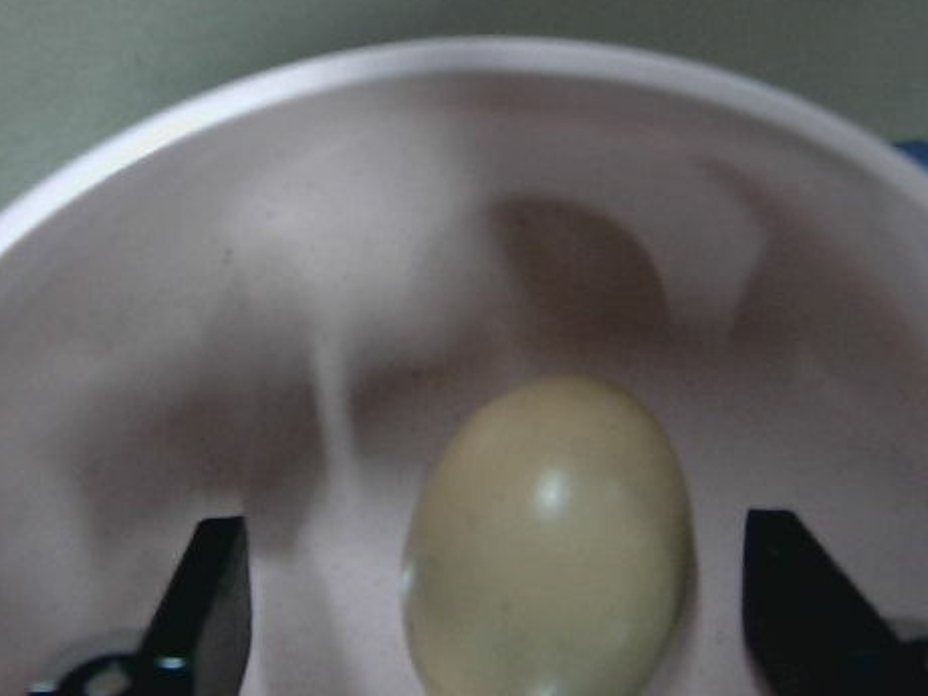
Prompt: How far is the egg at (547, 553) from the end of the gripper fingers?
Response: 3.2cm

